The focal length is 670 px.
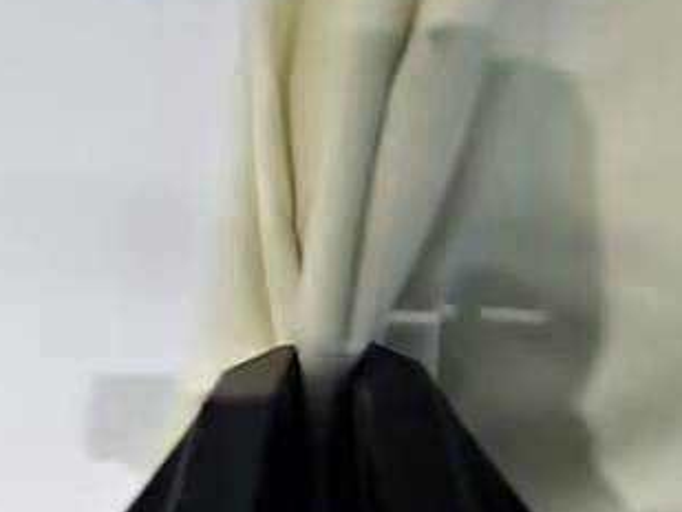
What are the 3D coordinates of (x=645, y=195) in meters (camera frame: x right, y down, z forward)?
(0.054, -0.011, 0.119)

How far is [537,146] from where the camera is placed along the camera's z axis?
119mm

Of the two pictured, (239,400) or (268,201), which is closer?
(239,400)

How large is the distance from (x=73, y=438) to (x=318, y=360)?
67 mm

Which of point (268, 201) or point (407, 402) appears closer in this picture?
point (407, 402)

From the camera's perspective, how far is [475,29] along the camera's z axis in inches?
4.68

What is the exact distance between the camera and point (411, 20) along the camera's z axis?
0.397 ft

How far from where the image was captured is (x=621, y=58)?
0.127m

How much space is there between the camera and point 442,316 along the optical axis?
0.356 ft

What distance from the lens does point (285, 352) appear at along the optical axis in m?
0.083

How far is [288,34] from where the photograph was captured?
129 millimetres

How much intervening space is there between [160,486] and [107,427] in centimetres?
6.4

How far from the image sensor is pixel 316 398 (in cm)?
8.2

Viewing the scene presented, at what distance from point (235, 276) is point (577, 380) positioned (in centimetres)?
6.1

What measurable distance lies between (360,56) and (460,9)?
1.9cm

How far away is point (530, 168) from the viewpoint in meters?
0.118

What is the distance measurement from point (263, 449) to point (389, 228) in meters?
0.045

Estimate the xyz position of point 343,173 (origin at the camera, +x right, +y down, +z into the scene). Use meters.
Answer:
(0.000, -0.012, 0.105)

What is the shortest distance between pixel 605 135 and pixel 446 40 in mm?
33

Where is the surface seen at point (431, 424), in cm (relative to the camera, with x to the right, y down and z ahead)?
(1.0, 1.8, 7.0)
